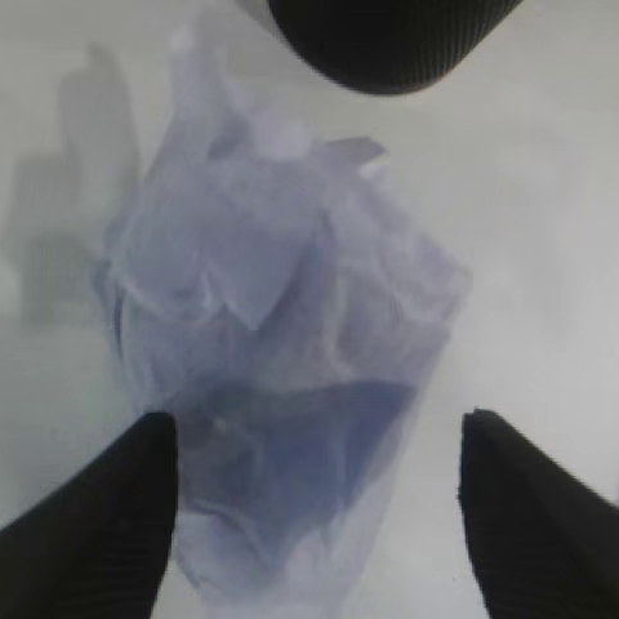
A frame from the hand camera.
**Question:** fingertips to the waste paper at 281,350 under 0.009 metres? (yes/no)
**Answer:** No

